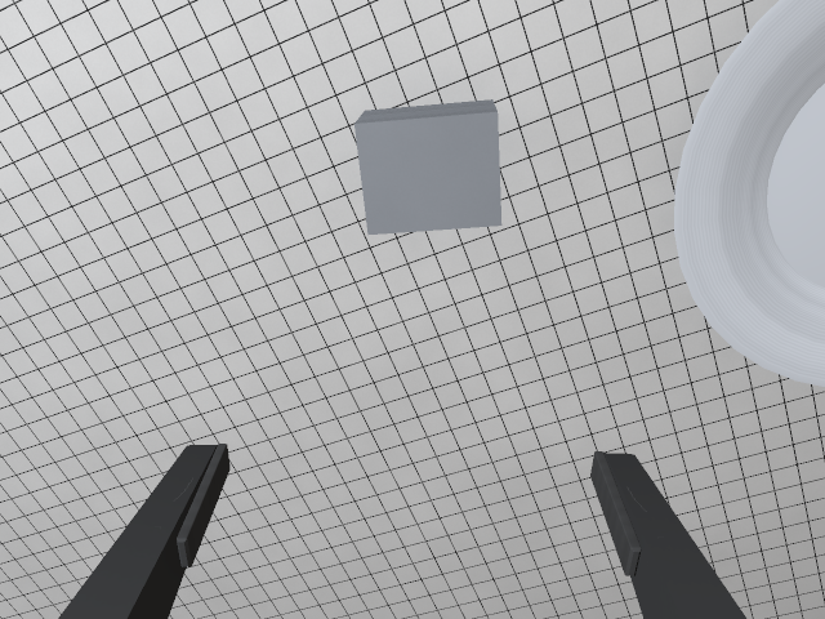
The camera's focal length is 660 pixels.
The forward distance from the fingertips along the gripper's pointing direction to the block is seventeen centimetres.
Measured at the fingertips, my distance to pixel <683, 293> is twenty-four centimetres.
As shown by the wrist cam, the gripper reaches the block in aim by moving up.
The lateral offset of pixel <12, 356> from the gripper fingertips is twenty-one centimetres left.
